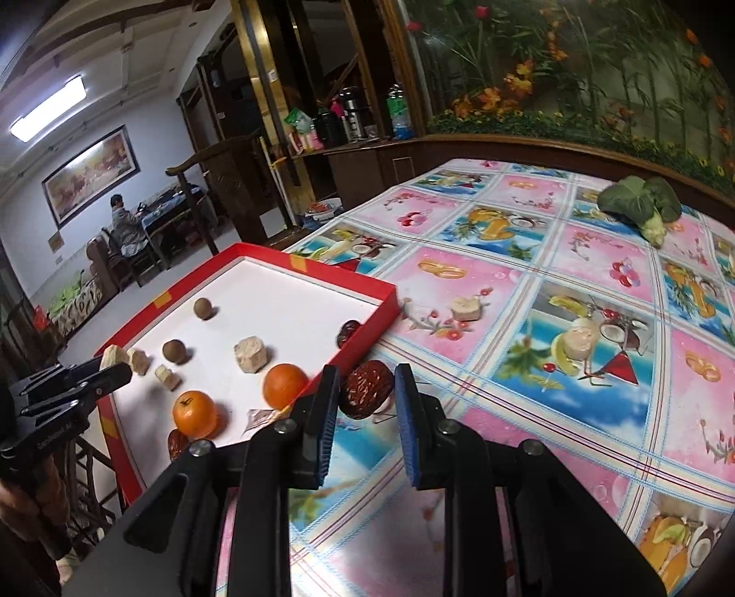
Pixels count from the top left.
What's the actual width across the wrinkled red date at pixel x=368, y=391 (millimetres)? approximately 27 mm
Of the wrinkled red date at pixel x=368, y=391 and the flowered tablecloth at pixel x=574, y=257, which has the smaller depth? the wrinkled red date
